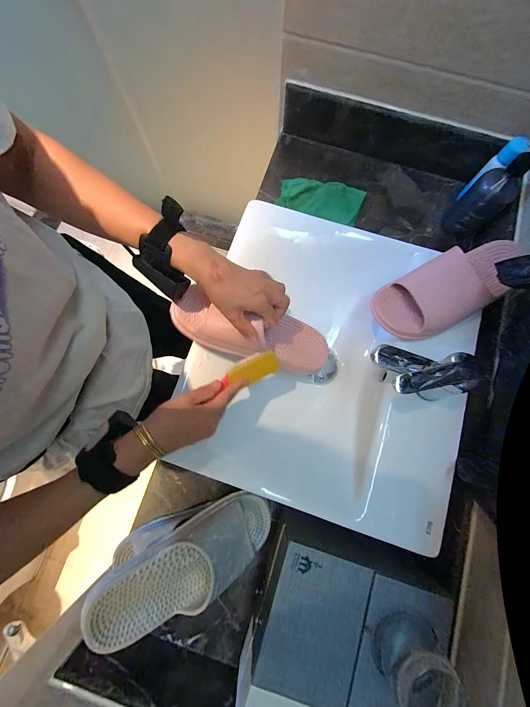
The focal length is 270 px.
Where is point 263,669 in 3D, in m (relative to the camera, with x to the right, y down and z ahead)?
(-0.002, 0.407, 0.349)

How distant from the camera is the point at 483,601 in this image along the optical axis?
0.337 meters

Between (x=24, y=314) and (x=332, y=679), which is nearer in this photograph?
(x=24, y=314)

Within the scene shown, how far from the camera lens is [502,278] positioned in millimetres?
341

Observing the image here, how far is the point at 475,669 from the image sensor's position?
320 mm

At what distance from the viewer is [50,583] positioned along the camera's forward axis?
1153 mm

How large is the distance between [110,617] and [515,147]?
101.5 cm

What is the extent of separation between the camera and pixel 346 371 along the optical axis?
0.518 meters

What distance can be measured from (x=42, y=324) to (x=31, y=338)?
18 mm

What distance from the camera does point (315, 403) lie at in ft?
1.645

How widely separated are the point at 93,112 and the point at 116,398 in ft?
3.763

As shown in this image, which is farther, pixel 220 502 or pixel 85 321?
pixel 220 502

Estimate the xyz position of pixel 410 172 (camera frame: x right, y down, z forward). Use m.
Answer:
(0.363, -0.452, 0.674)

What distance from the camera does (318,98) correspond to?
0.587 meters

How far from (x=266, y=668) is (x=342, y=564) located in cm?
15.8

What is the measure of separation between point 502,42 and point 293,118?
1.258ft

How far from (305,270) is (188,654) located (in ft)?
2.284

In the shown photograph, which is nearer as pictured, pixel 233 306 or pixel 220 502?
pixel 233 306

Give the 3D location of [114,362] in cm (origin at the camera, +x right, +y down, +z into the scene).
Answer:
(-19.9, 1.2, 35.9)

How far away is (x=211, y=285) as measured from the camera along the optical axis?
0.310 meters

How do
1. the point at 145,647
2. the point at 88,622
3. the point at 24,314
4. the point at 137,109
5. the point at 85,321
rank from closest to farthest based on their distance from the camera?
the point at 24,314
the point at 85,321
the point at 88,622
the point at 145,647
the point at 137,109

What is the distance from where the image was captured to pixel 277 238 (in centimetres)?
50.0

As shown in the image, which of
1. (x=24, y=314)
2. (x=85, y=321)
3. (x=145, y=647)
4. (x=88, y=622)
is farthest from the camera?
(x=145, y=647)
